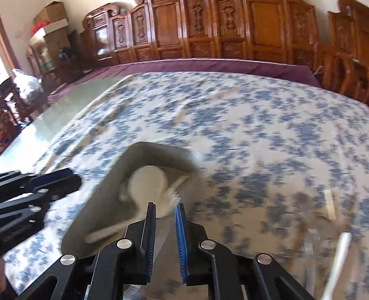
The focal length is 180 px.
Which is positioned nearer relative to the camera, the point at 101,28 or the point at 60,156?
the point at 60,156

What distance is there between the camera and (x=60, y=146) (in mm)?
416

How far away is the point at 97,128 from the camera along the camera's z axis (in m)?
0.437

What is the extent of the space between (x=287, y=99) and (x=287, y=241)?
1.233 ft

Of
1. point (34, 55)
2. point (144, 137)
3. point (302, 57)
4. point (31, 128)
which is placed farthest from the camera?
point (34, 55)

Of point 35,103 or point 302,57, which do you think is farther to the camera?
point 35,103

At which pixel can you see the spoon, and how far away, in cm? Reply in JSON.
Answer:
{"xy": [147, 183], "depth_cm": 25.4}

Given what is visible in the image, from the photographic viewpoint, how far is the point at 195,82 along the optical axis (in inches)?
21.95

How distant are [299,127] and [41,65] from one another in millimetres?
2118

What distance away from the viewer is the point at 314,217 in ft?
0.661

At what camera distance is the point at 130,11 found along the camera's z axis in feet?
3.809

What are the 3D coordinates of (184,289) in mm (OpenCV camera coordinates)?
(5, 159, 166)

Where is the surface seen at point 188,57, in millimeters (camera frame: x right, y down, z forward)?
(47, -678, 1217)

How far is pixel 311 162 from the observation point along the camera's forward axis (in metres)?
0.273

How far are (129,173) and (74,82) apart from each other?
1.556 m

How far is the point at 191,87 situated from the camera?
0.534 metres

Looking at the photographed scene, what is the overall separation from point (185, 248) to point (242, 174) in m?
0.222

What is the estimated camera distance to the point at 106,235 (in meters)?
0.214
